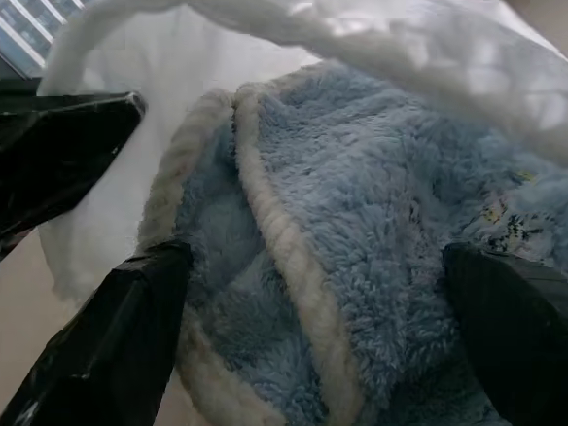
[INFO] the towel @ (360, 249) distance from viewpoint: 8 cm.
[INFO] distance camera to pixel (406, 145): 10 cm.
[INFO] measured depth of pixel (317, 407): 7 cm.
